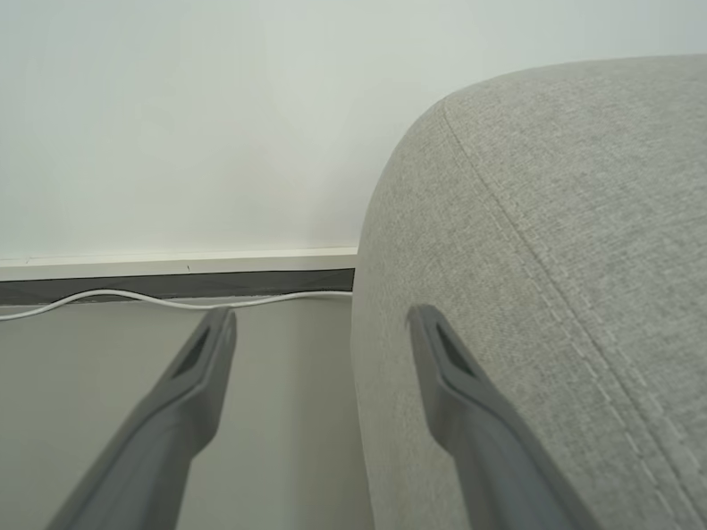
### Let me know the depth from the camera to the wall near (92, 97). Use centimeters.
around 36.4 centimeters

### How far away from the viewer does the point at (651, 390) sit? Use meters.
around 0.096 meters

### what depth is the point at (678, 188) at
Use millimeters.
around 129 millimeters

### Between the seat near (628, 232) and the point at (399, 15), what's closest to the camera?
the seat near (628, 232)

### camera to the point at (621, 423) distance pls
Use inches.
around 3.7 inches

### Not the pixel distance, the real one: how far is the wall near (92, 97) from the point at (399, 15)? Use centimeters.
around 26.6 centimeters

